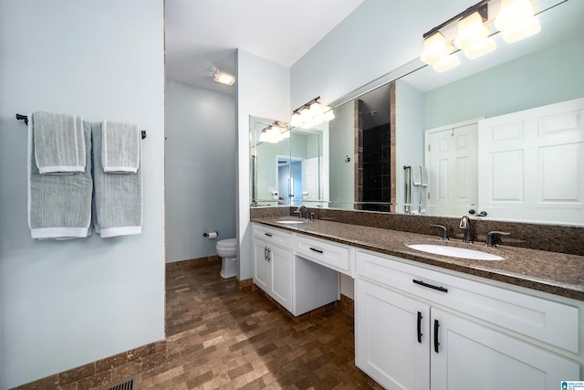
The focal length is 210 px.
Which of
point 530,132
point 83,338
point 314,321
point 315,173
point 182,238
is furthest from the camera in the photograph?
point 182,238

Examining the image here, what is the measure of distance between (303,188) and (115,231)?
190 cm

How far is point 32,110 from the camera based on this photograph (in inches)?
47.1

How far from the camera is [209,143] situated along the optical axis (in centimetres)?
342

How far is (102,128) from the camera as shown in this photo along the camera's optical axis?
127 centimetres

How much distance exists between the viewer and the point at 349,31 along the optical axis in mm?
2037

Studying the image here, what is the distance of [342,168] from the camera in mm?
2230

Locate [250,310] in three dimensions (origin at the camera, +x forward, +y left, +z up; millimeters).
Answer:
(2062, 401, -1111)

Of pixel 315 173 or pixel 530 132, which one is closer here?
pixel 530 132

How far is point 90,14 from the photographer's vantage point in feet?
4.31

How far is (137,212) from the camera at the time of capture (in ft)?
4.42

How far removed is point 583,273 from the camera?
719 mm

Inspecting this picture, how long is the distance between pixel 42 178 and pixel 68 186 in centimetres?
11

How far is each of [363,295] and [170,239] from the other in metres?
2.87

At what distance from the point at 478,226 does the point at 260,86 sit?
2.52 metres

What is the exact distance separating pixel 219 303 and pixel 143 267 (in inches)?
39.4

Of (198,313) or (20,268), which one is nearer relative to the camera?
(20,268)

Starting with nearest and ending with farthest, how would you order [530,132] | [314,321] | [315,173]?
1. [530,132]
2. [314,321]
3. [315,173]

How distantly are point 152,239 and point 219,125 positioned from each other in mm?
2498

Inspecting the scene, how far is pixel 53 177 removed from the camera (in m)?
1.16

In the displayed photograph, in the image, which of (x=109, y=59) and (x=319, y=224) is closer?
(x=109, y=59)

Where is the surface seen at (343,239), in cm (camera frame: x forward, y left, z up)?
(131, -32, -27)

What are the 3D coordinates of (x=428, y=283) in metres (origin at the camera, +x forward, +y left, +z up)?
(0.93, -0.59, -0.39)
